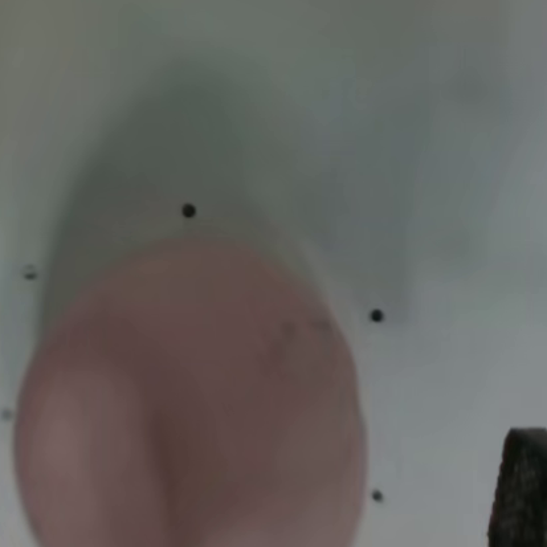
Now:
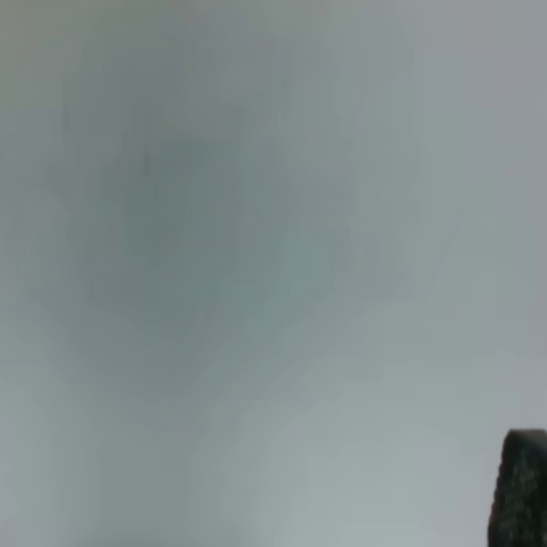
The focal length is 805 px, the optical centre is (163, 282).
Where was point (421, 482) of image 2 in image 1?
out of view
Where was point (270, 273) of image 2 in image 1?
out of view
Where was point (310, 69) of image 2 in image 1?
out of view
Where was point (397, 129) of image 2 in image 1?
out of view
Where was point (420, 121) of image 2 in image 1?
out of view
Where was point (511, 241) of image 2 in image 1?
out of view
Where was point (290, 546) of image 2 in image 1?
out of view
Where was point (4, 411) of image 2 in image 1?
out of view
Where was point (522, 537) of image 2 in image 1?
on the gripper
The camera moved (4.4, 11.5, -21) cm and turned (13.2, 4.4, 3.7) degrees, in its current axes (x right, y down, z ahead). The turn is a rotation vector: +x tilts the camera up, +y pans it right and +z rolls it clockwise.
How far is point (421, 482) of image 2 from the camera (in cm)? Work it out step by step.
Match in image 1: out of view, so can't triangulate
Estimated depth ≈ 39.6 cm
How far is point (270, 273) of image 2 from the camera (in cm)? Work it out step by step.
Match in image 1: out of view, so can't triangulate
Estimated depth ≈ 38.5 cm
